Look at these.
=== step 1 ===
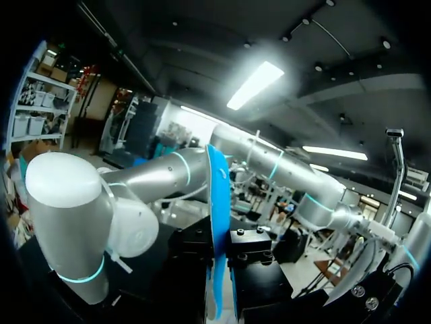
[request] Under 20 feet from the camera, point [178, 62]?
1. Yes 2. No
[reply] 1. Yes
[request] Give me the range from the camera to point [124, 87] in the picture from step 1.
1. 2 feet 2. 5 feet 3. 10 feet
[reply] 3. 10 feet
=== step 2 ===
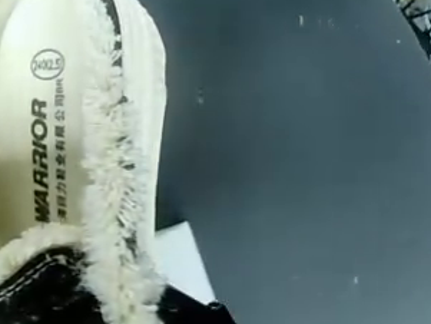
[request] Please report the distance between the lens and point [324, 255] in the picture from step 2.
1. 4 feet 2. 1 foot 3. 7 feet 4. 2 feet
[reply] 2. 1 foot
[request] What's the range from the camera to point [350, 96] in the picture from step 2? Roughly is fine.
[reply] 1 foot
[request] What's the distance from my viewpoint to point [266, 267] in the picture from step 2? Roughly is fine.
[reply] 1 foot
